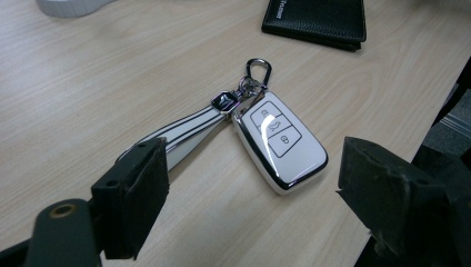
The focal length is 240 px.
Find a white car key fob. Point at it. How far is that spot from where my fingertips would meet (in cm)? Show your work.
Where the fingertips would meet: at (256, 149), depth ≈ 11.4 cm
White car key fob: at (287, 151), depth ≈ 14.3 cm
Ahead = object depth − fingertip depth = 14.3 − 11.4 = 2.9 cm
Right of the fingertips ≈ 2.1 cm
Down from the fingertips ≈ 0.3 cm
Straight-line distance = √(ahead² + right² + down²) = √(2.9² + 2.1² + 0.3²) = 3.6 cm
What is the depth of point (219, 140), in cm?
16.1
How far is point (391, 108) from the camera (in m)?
0.196
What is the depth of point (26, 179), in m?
0.134
